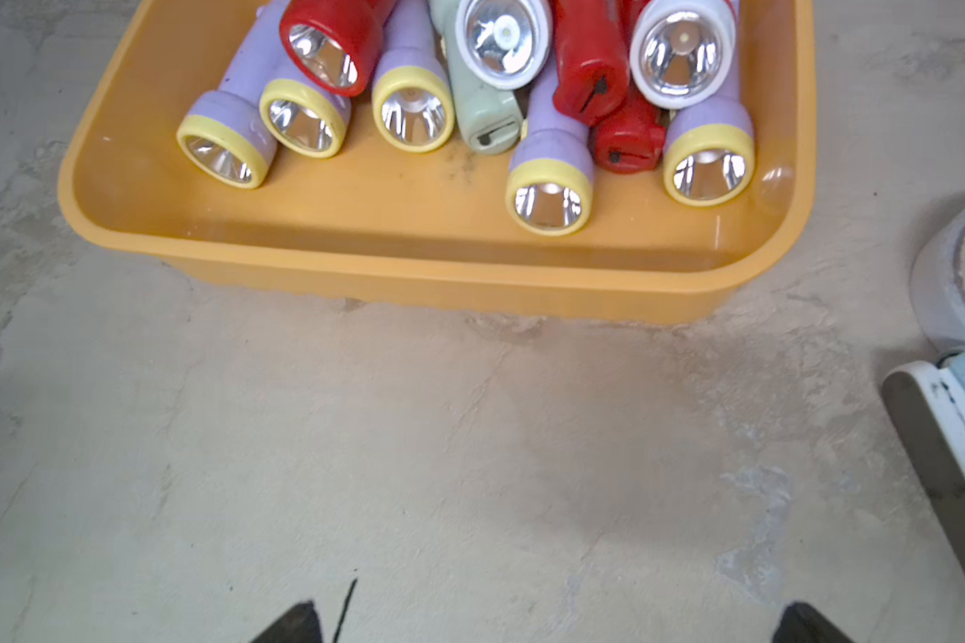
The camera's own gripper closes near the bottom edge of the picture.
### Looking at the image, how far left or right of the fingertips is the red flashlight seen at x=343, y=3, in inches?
4.4 inches left, approximately.

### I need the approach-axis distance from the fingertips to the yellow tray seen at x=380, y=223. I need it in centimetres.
About 23.2 centimetres, forward only.

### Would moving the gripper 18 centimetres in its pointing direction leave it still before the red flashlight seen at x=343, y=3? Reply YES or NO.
YES.

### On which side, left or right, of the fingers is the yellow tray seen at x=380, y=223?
I'm going with left.

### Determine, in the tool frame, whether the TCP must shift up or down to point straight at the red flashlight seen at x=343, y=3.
The gripper should go up.

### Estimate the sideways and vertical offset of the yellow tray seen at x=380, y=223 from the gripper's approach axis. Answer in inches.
It's 4.2 inches left and 1.4 inches up in the gripper's frame.

